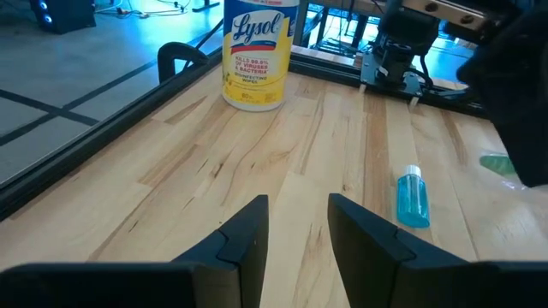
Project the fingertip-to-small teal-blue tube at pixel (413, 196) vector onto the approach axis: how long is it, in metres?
approximately 0.190 meters

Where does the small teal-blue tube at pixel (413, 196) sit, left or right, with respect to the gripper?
right

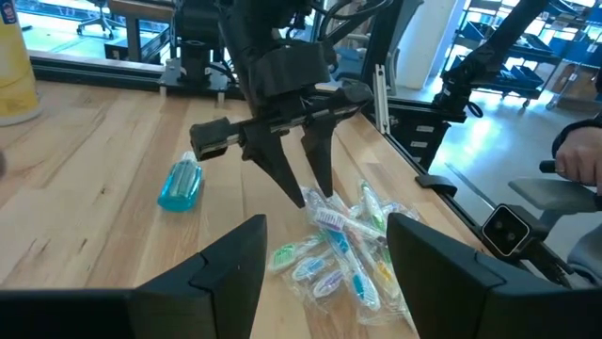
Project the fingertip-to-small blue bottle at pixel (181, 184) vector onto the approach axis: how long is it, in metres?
approximately 0.203 meters

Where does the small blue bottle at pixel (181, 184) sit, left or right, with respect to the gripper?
left

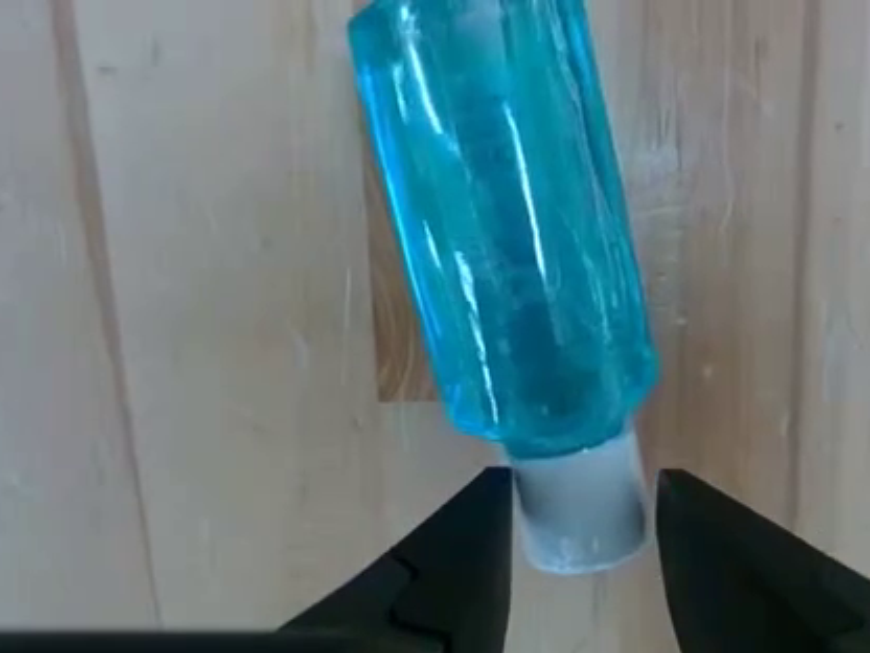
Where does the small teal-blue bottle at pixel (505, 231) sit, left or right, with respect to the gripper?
left

